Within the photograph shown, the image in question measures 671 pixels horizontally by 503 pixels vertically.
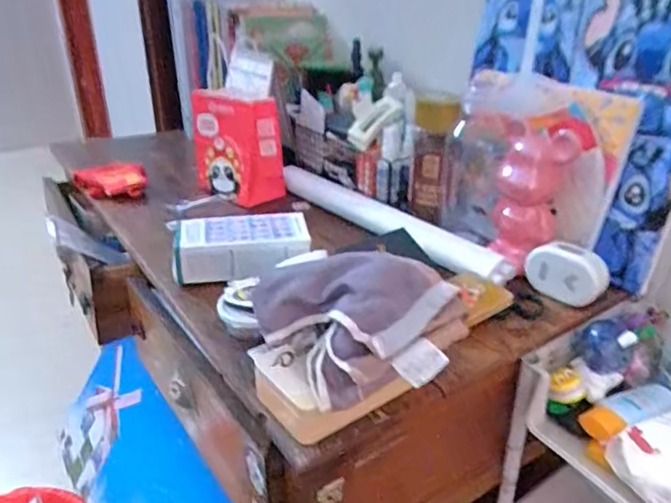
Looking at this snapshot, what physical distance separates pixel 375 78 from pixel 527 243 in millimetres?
406

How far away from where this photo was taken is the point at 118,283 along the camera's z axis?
76.1 cm

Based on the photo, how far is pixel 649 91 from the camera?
0.547m

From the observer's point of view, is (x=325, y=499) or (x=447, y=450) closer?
(x=325, y=499)

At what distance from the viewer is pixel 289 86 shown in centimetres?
101.5

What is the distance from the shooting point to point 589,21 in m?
0.591

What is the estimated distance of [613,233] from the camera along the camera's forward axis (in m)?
0.593

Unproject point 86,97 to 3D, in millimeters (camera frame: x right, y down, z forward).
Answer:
(-878, -546, 1926)

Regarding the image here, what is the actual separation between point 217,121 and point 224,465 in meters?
0.466

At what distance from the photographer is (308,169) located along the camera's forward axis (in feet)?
2.857

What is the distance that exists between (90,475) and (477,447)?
0.859m

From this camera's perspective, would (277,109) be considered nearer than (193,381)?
No

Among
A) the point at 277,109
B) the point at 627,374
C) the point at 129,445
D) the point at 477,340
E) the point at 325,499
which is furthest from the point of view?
the point at 129,445

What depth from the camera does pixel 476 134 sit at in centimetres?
64.6

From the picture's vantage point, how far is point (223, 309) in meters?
0.509

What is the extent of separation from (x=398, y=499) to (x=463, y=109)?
42.7 cm

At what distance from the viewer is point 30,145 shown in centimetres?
188.2

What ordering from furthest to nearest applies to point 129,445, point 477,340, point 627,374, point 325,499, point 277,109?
point 129,445, point 277,109, point 627,374, point 477,340, point 325,499

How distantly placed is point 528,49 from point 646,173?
0.192 meters

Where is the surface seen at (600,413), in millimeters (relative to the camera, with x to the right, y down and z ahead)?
(255, 157, 525)

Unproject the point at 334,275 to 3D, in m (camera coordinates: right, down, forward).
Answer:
(-0.001, 0.019, 0.415)

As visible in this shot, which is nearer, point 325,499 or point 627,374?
point 325,499

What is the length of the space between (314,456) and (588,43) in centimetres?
51.0
